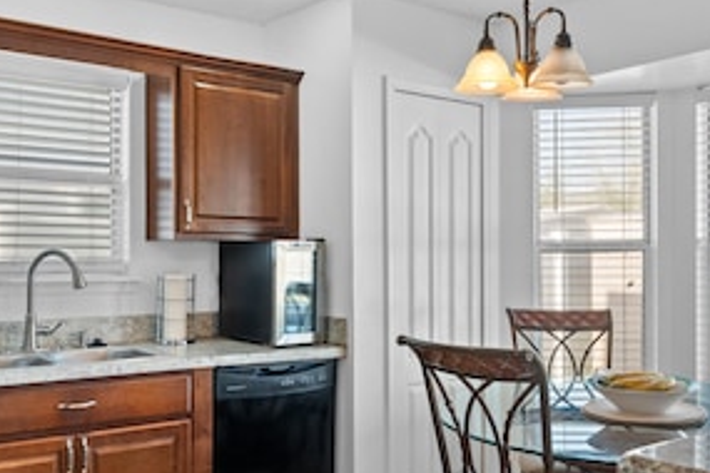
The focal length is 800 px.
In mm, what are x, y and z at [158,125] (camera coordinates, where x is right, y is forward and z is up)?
(-920, 3743, 513)

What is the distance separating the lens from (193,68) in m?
3.70

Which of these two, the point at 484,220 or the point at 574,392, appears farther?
the point at 484,220

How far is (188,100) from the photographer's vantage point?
3.67m

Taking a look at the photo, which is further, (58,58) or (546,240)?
(546,240)

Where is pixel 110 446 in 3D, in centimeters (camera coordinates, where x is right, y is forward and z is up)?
(-93, 303, -81)

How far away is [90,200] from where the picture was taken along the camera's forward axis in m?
3.75

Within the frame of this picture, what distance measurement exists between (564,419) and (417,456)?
1.41 metres

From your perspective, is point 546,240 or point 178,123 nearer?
point 178,123

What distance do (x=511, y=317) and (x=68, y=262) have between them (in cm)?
199

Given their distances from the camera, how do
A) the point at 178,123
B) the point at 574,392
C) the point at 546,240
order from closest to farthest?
the point at 574,392
the point at 178,123
the point at 546,240

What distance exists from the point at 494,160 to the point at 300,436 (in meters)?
1.76

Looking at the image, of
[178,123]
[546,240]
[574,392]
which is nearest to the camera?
[574,392]

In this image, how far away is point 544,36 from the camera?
163 inches

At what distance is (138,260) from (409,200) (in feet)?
4.41

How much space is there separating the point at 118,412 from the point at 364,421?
116 cm

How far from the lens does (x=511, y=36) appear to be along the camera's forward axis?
4.27 m

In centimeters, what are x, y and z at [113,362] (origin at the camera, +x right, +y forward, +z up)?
(-93, 305, -48)

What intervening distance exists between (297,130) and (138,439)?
5.60ft

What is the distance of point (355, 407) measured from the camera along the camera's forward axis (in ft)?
12.0

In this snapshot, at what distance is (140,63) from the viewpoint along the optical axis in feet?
11.9

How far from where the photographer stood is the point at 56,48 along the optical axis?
3.44m

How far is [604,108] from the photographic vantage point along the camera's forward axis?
14.0 ft
